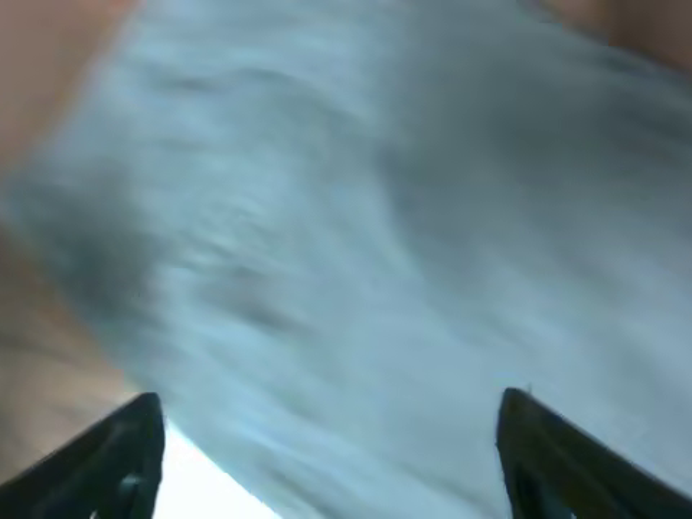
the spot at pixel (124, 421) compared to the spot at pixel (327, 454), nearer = the spot at pixel (124, 421)
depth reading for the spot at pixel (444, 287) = 240 mm
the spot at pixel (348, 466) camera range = 255 mm
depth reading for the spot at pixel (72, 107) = 253 mm
